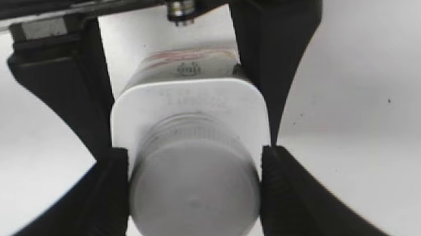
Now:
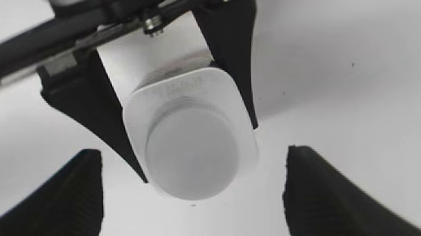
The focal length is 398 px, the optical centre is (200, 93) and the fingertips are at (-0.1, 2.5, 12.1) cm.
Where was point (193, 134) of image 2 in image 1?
[201, 175]
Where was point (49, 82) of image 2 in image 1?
[24, 47]
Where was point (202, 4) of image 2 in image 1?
out of view
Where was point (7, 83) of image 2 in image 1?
out of view
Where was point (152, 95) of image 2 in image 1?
[157, 97]
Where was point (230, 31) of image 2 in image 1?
[281, 41]
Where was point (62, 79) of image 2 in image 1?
[41, 48]
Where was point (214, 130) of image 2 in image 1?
[230, 175]
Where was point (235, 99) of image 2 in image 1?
[262, 133]
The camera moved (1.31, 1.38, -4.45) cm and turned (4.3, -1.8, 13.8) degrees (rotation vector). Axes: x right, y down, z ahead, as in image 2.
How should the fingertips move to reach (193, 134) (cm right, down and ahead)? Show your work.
In image 1: (201, 175)
Lens distortion: small
Corrected for the turn = (201, 175) rotated by (-4.3, 1.8, -13.8) degrees = (237, 202)
Parallax in y = 202 - 134 = 68 px
Pixels from centre = 202 - 93 = 109 px
Depth = (focal length * move down - pixels from centre * move ahead) / parallax = (398 * 1.38 - 109 * (-4.45)) / 68 = (549.24 - (-485.05)) / 68 = 1034.29 / 68 = 15.2 cm
Right of the camera = (x - centre x) * depth / focal length = (193 - 200) * 15.2 / 398 = -0.3 cm
Down from the camera = (y - centre y) * depth / focal length = (134 - 93) * 15.2 / 398 = 1.6 cm
Offset = (right, down, depth) - fingertips = (-0.3, 1.6, 15.2) - (-0.1, 2.5, 12.1) = (-0.2, -0.9, 3.1) cm
Between the fingers? no
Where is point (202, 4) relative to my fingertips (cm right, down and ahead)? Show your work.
In image 1: out of view, so can't triangulate
Estimated depth: about 17.7 cm
Right of the camera = (x - centre x) * depth / focal length = (202 - 200) * 17.7 / 398 = 0.1 cm
Down from the camera = (y - centre y) * depth / focal length = (4 - 93) * 17.7 / 398 = -4.0 cm
Offset = (right, down, depth) - fingertips = (0.1, -4.0, 17.7) - (-0.1, 2.5, 12.1) = (0.2, -6.5, 5.6) cm
Between the fingers? no
